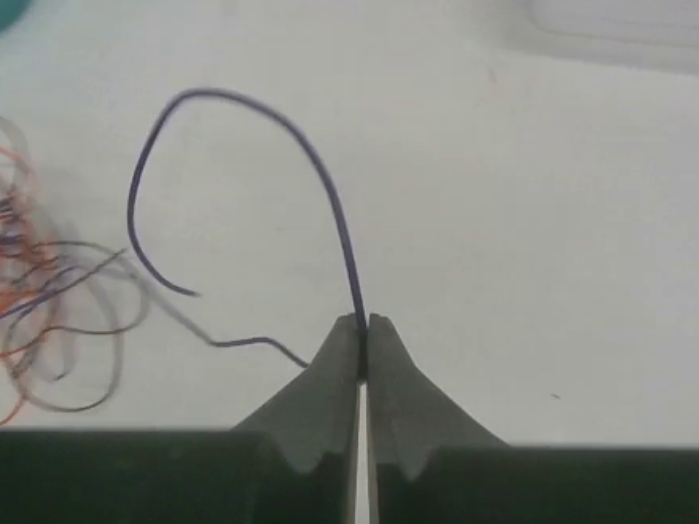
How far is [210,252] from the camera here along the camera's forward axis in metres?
0.439

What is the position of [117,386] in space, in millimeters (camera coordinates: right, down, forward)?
(-151, 80, 408)

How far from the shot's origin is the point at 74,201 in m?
0.455

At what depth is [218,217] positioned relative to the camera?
1.472 ft

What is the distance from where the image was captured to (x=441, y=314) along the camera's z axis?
1.378 feet

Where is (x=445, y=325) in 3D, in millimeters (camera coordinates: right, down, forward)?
(65, 42, 417)

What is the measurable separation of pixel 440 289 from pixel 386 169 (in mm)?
100

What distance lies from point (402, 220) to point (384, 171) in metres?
0.042

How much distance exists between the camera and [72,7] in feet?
1.697

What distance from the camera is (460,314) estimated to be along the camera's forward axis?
42.0 centimetres

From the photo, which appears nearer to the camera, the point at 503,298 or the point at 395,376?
the point at 395,376

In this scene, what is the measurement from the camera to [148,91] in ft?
1.599

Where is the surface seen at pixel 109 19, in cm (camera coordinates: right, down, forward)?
(-19.7, -20.0, 51.2)

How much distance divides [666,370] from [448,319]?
0.486ft

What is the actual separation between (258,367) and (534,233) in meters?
0.214

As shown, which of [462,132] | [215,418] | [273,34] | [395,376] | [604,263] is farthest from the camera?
[273,34]

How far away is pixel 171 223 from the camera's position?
1.469ft

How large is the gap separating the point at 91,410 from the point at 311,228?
188 millimetres

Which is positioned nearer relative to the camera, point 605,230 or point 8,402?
point 8,402

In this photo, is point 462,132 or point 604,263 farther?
point 462,132

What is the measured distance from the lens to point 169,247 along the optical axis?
1.448 ft

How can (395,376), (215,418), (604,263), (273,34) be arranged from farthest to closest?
(273,34)
(604,263)
(215,418)
(395,376)

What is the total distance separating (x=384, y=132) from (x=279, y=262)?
12.9 centimetres
